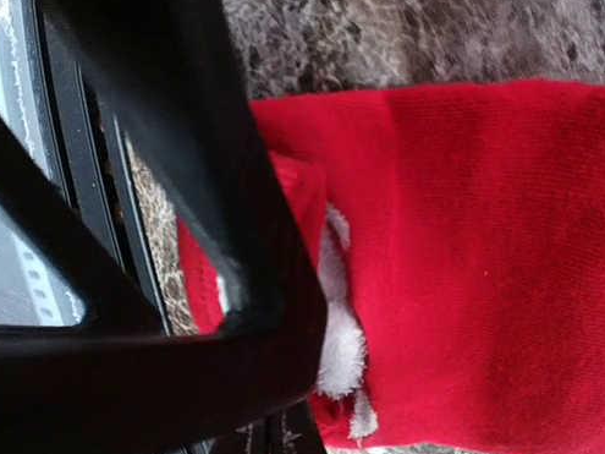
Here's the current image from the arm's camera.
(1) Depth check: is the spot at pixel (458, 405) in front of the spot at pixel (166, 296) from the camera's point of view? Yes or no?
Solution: yes
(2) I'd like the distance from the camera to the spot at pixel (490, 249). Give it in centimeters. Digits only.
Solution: 6.7
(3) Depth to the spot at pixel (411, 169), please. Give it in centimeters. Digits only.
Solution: 7.1
